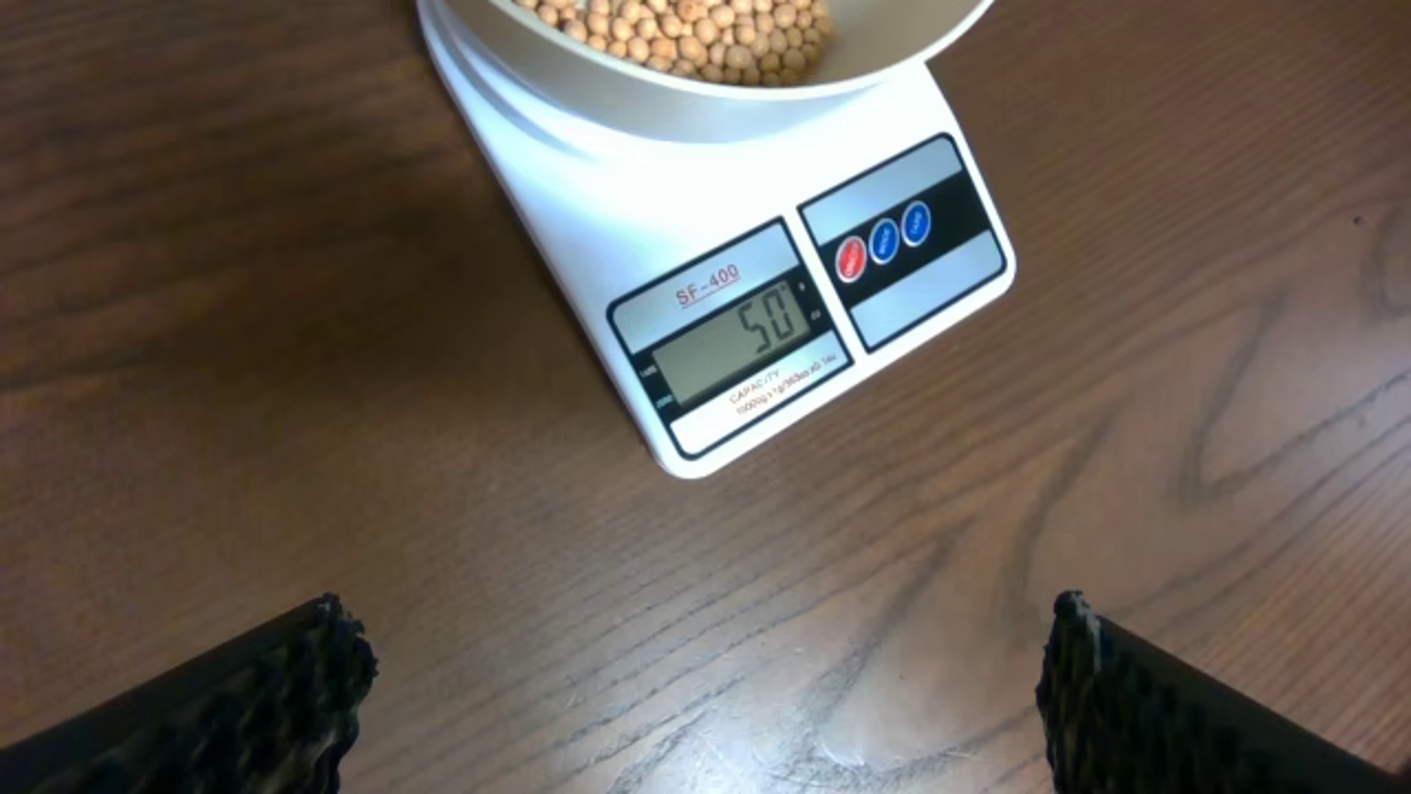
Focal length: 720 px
Q: Please provide the camera-relative position of the display as an (x, y, z) triple in cm, using the convention x right, y down, z forward.
A: (1.5, -2.2, 23.1)
